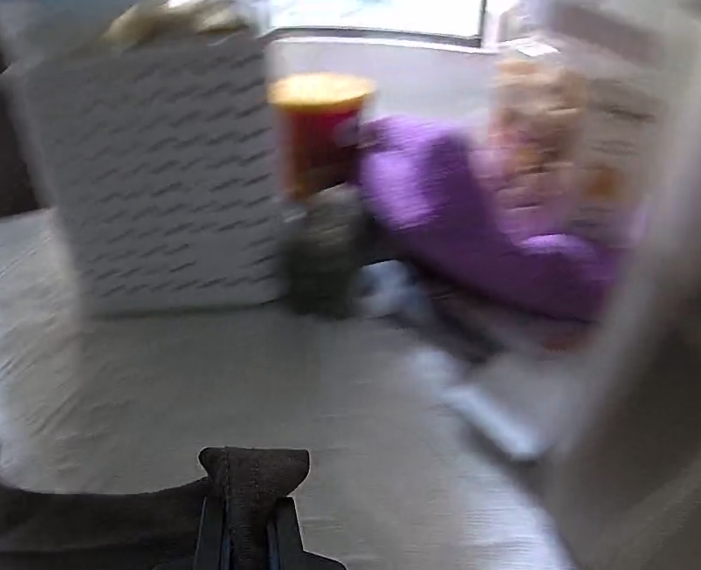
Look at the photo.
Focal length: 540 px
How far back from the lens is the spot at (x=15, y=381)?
Estimated at 18cm.
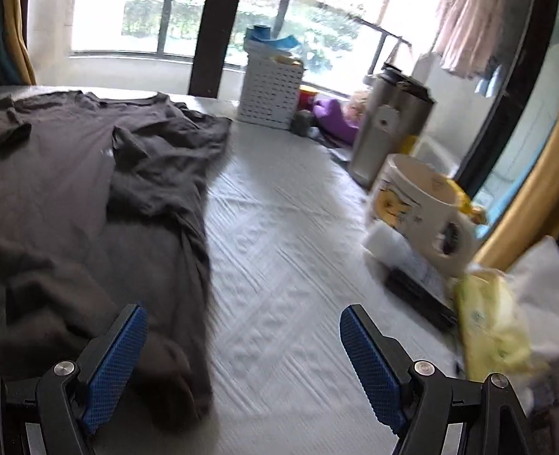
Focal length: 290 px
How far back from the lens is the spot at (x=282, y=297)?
Estimated at 22cm.
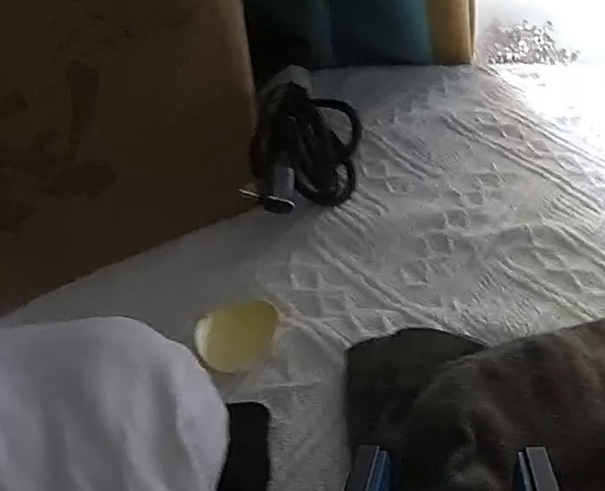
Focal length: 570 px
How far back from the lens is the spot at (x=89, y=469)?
Estimated at 12cm.
